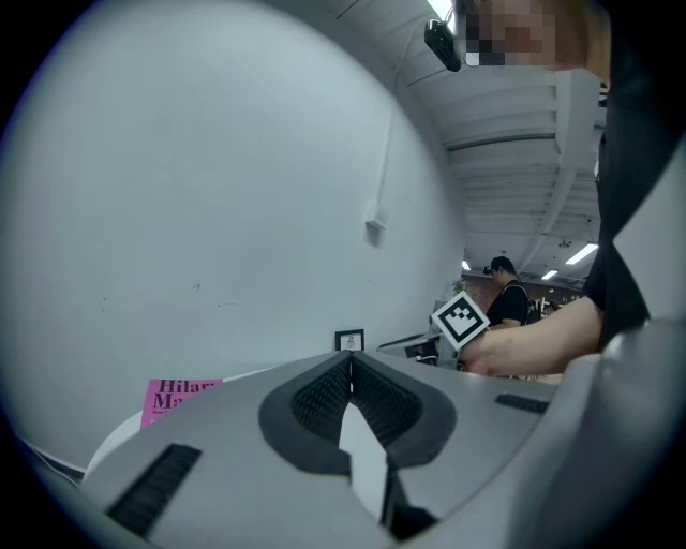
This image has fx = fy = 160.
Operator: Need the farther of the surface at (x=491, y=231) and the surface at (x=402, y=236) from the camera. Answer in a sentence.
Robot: Depth comparison of the surface at (x=491, y=231) and the surface at (x=402, y=236): the farther is the surface at (x=491, y=231).
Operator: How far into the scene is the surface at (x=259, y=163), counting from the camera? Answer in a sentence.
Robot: From the viewpoint of this photo, the surface at (x=259, y=163) is 35.3 centimeters away.
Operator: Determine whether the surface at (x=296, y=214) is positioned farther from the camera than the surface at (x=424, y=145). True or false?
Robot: false
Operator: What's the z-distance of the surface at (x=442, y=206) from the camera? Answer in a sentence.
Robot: The surface at (x=442, y=206) sits 120.2 centimeters from the camera.
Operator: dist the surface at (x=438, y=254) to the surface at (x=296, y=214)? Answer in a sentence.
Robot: The segment joining the surface at (x=438, y=254) and the surface at (x=296, y=214) has a length of 119.6 centimeters.
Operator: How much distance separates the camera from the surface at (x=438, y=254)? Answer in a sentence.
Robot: The surface at (x=438, y=254) appears at a camera distance of 121.8 centimeters.
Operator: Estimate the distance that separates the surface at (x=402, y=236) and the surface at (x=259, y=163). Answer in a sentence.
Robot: Measured point to point, the surface at (x=402, y=236) and the surface at (x=259, y=163) are 70.7 centimeters apart.
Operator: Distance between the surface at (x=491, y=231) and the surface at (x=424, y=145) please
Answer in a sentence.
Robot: As the crow flies, the surface at (x=491, y=231) to the surface at (x=424, y=145) is 264.2 centimeters.
